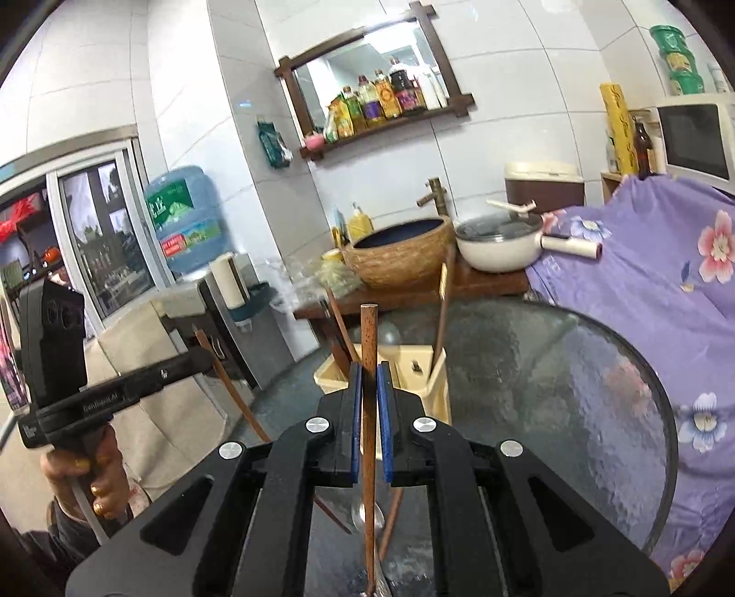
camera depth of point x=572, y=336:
42.7 cm
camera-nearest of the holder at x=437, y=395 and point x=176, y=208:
the holder at x=437, y=395
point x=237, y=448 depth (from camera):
6.4 cm
